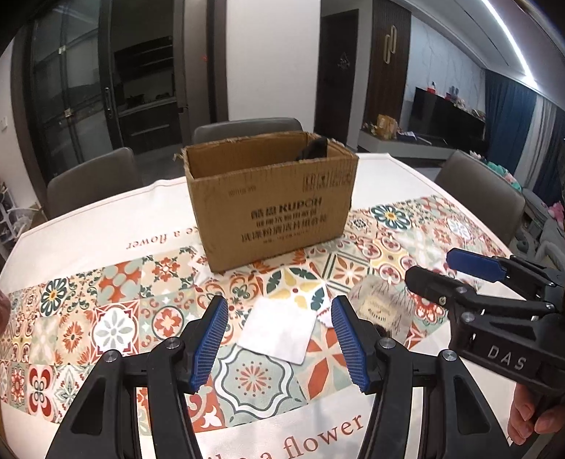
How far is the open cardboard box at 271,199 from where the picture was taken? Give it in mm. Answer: 276 millimeters
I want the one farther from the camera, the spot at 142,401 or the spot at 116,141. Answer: The spot at 116,141
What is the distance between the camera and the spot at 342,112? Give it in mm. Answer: 2738 millimeters
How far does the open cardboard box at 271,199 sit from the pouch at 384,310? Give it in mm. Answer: 203 millimeters
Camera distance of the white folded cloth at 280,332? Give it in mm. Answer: 249 millimeters
